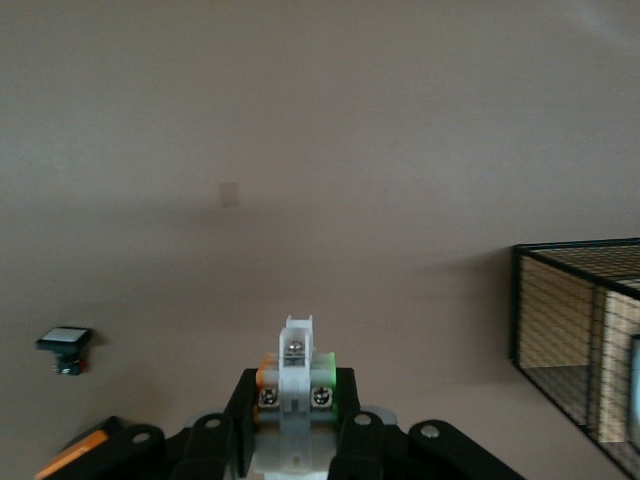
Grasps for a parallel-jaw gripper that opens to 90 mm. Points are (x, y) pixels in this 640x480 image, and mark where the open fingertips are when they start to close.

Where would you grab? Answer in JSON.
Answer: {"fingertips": [[35, 337], [101, 345]]}

